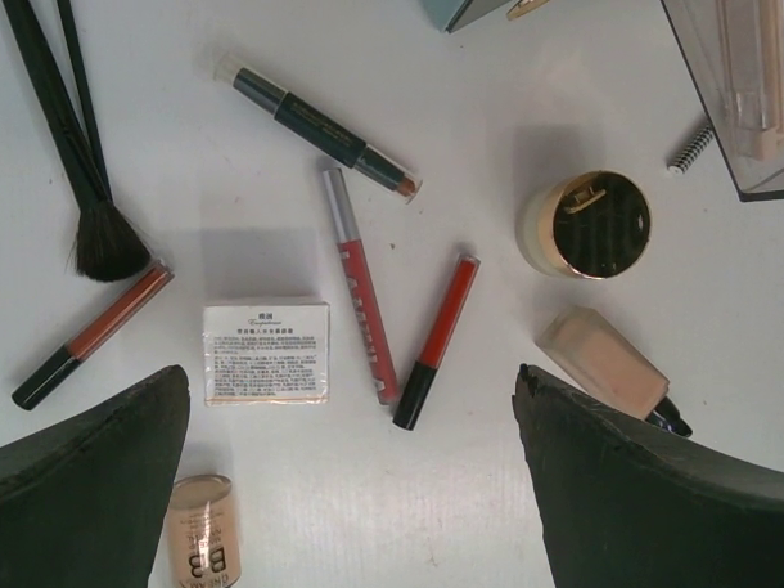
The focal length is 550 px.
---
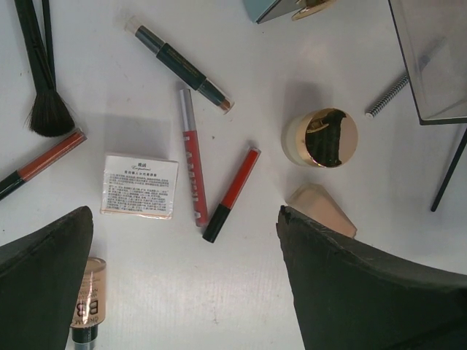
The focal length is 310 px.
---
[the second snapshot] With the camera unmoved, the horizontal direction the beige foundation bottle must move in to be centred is right.
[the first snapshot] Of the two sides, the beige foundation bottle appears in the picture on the left.
